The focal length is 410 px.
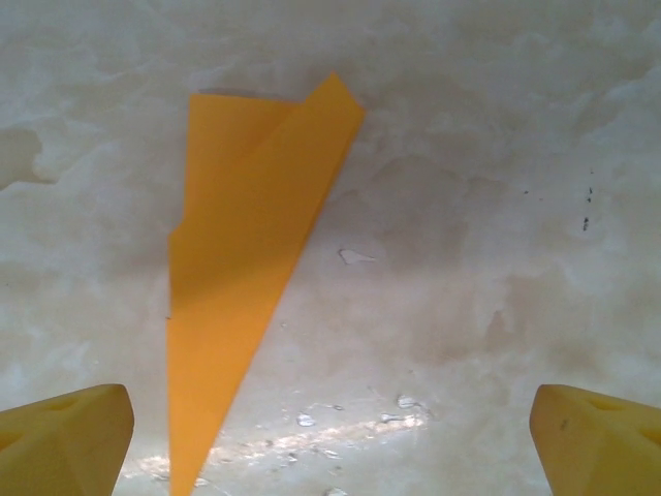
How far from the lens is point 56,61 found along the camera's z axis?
6.98 inches

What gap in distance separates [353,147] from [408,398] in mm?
120

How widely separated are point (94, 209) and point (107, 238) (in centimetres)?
1.4

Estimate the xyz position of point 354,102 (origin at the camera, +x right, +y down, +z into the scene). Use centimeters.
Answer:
(1.1, -6.8, 18.4)

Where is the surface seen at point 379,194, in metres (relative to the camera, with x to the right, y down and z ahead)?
(0.022, -0.027, 0.187)

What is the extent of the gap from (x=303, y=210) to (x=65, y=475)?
0.428 ft

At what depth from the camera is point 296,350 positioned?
18.7 cm

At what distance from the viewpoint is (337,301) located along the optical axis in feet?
0.614

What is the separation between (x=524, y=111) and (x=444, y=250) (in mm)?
76

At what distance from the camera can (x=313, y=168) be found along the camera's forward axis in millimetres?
183

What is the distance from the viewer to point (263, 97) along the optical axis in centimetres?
18.3

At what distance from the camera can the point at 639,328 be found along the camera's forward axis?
0.197 meters

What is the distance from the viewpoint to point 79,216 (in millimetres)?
179

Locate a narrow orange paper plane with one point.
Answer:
[243,270]

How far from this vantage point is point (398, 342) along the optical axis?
0.621 ft
